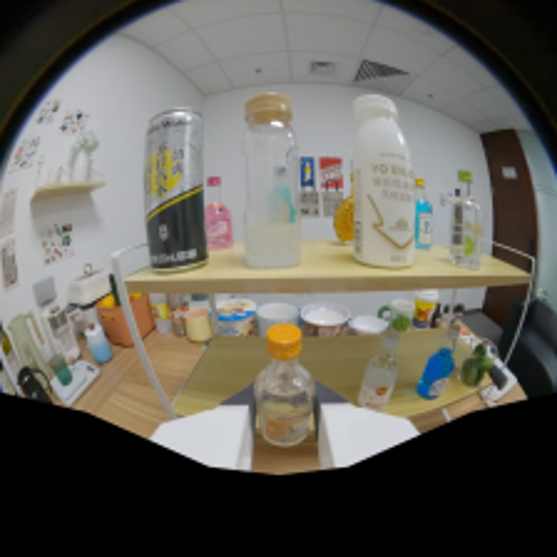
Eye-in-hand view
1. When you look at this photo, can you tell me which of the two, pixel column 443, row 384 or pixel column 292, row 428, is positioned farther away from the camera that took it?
Pixel column 443, row 384 is further away.
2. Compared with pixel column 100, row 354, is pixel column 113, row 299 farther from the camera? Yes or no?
yes
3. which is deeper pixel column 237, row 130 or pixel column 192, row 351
Probably pixel column 237, row 130.
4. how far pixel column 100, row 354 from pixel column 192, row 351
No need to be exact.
Just about 0.31 meters.
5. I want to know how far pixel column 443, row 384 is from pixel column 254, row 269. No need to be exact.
Straight line: 0.25 meters.
